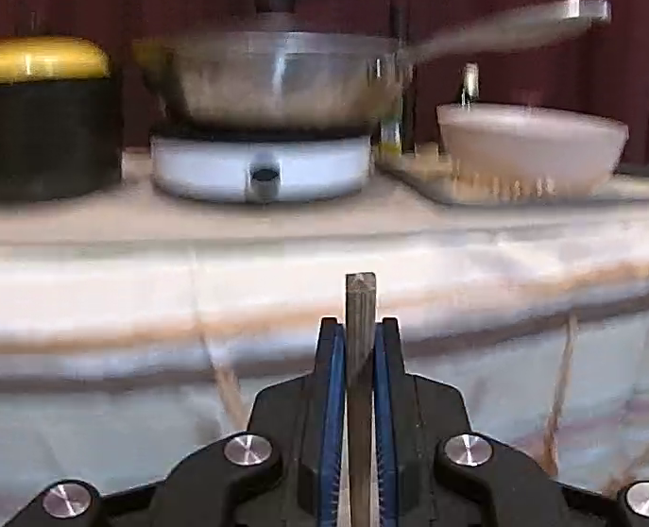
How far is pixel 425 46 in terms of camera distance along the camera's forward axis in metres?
0.52

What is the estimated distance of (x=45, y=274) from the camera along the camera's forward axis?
1.525 feet

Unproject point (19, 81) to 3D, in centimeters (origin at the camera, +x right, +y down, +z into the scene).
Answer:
(-30.8, -17.1, 50.4)

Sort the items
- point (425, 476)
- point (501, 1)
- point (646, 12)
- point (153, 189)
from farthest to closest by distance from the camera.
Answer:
point (501, 1) → point (646, 12) → point (153, 189) → point (425, 476)

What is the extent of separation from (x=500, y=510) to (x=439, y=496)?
0.01m

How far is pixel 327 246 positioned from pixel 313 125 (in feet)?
0.40

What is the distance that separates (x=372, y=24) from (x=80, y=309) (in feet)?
2.28

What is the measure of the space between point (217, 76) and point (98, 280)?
21.7 centimetres

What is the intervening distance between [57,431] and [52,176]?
267 millimetres

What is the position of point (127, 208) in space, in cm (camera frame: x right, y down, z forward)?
(-20.5, -5.4, 57.9)

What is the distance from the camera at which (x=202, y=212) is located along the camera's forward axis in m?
0.57

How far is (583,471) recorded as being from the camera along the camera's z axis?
1.910 feet

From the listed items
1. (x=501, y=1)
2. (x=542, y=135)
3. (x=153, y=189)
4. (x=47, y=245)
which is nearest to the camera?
(x=47, y=245)

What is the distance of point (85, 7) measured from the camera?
83.1 cm

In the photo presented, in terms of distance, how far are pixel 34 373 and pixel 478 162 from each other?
48.4 centimetres

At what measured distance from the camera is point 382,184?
2.276ft

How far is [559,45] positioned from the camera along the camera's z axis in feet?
3.22

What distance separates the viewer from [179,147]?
22.27 inches

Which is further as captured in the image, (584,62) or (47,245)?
(584,62)

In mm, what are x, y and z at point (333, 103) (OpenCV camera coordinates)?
(7, -152, 542)

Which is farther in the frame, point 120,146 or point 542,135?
point 120,146

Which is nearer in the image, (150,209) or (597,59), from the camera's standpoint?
(150,209)

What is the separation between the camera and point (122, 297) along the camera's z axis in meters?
0.46
